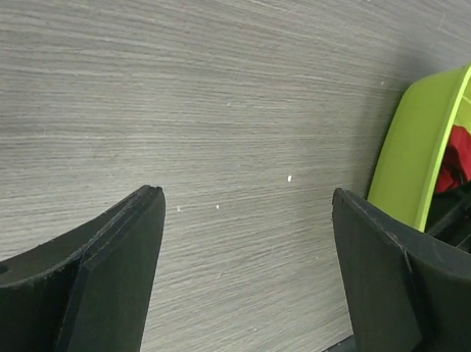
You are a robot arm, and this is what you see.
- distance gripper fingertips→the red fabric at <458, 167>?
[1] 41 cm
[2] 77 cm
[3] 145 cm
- 1
